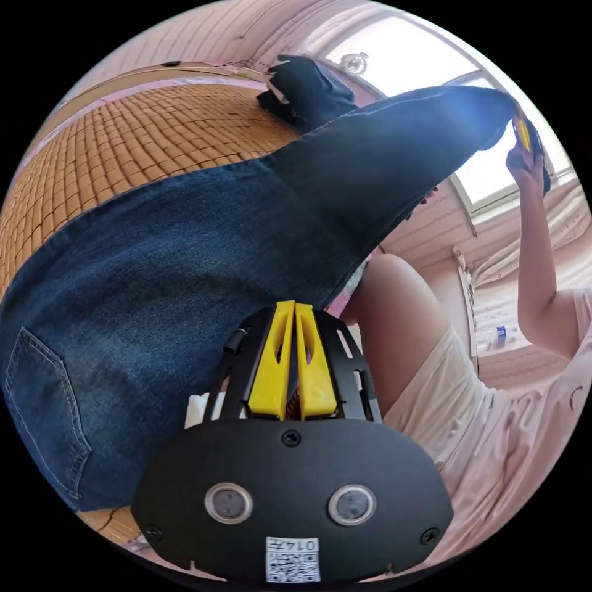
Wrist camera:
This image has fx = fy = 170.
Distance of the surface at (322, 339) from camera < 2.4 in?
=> no
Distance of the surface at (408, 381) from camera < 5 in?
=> no
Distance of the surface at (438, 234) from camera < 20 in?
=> no
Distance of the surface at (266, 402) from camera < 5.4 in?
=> yes
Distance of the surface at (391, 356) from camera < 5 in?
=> no
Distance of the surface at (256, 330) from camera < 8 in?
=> yes
